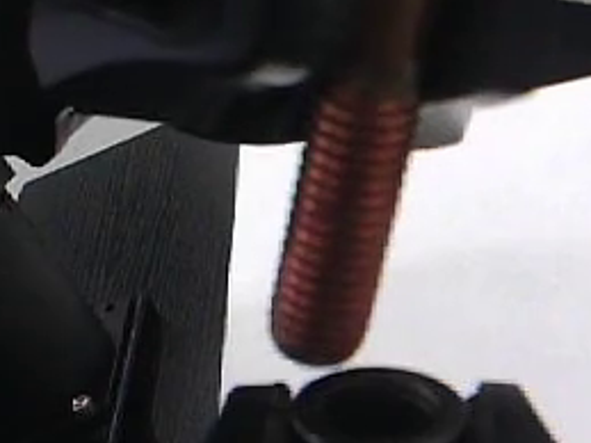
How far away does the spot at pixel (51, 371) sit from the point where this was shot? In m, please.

0.440 metres

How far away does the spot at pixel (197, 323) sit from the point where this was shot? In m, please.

0.482 metres

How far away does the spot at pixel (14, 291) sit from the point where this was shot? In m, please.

0.428 metres

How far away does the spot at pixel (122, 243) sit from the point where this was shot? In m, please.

0.571 metres

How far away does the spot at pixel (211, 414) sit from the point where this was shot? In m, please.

0.428 metres

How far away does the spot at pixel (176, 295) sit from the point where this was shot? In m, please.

0.506 metres

